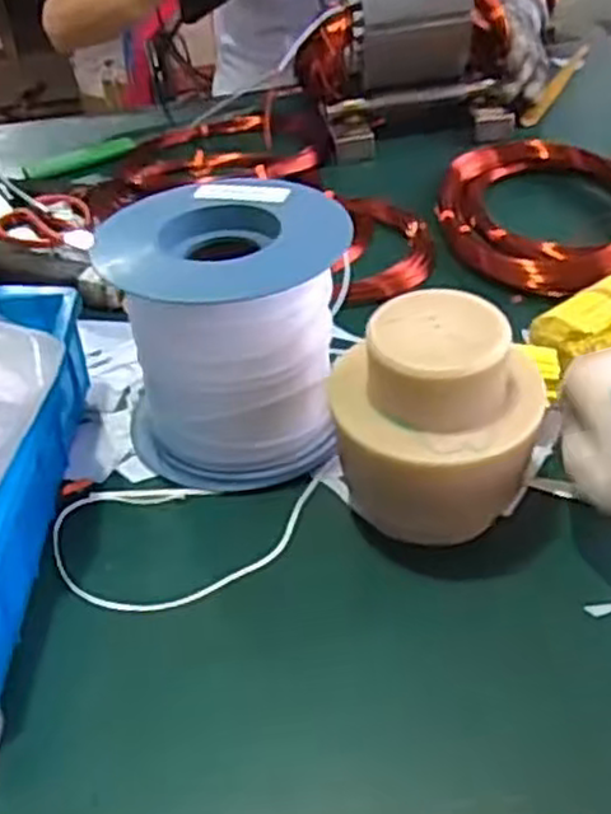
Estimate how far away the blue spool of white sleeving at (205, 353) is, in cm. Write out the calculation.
Opposite edges: (221, 178), (219, 491)
True size ≈ 19.6 cm
Size in the image = √((221 − 219)² + (491 − 178)²) = 313 px
Focal length ≈ 890 px
Distance from the camera = focal length × true size / size in the image = 890 × 19.6 / 313 = 55.7 cm
